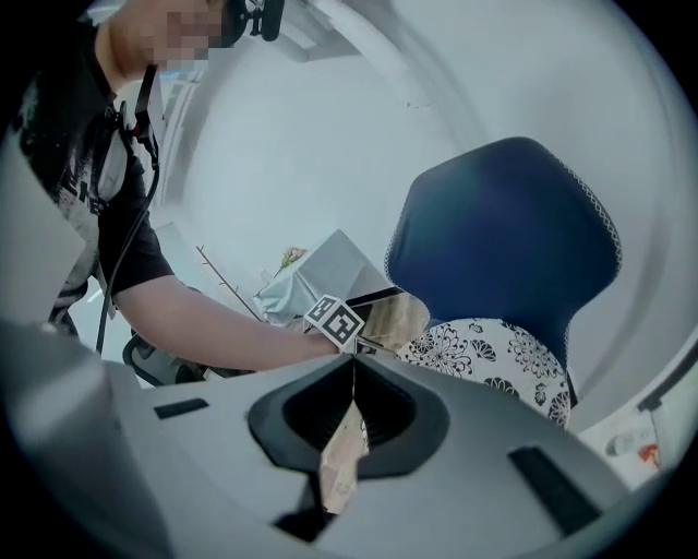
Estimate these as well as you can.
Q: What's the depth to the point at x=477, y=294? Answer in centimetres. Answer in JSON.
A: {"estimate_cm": 29.2}
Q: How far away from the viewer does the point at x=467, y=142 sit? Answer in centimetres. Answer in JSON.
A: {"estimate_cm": 51.7}
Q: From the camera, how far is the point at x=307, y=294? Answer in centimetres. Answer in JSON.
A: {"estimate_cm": 110.7}
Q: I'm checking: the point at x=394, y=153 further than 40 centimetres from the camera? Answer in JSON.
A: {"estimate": true}
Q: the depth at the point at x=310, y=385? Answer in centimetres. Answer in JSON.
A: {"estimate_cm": 6.7}
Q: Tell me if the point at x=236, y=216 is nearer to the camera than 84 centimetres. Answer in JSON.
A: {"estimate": false}
